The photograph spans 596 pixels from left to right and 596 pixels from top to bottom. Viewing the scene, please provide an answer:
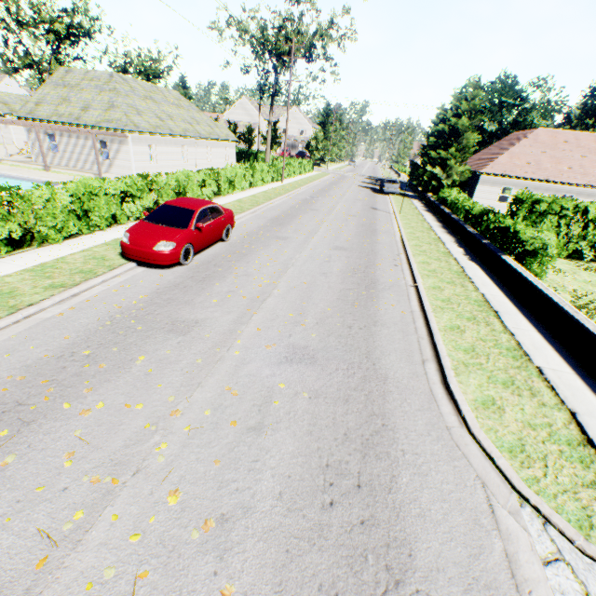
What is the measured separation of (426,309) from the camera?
336 inches

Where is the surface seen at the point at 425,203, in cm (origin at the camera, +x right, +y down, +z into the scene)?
(1254, -933, 2941)

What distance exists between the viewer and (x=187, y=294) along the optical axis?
8.00 meters

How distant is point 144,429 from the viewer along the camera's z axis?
14.1ft

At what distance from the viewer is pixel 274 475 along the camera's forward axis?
3.89 m

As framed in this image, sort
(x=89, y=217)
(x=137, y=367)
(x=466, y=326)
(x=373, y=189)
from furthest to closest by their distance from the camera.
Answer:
1. (x=373, y=189)
2. (x=89, y=217)
3. (x=466, y=326)
4. (x=137, y=367)

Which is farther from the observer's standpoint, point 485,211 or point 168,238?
point 485,211

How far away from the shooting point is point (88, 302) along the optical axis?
23.5 ft

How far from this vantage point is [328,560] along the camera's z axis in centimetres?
315

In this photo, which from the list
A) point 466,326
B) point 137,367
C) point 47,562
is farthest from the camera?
point 466,326

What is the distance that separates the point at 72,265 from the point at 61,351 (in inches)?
163

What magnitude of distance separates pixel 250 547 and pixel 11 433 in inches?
141

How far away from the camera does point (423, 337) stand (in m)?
7.39

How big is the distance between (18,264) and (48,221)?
2027mm

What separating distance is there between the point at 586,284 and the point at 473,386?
36.8 feet

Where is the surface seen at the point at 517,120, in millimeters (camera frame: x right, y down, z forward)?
(26333, -21301, 35781)

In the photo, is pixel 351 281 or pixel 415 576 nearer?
pixel 415 576

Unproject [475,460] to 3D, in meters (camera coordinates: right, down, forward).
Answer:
(2.63, 2.41, 4.41)

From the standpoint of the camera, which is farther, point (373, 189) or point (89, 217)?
point (373, 189)

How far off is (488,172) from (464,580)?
32.1 metres

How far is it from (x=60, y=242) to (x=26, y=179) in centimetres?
1611

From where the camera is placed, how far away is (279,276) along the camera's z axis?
32.1 feet

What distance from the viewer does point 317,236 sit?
1468 centimetres
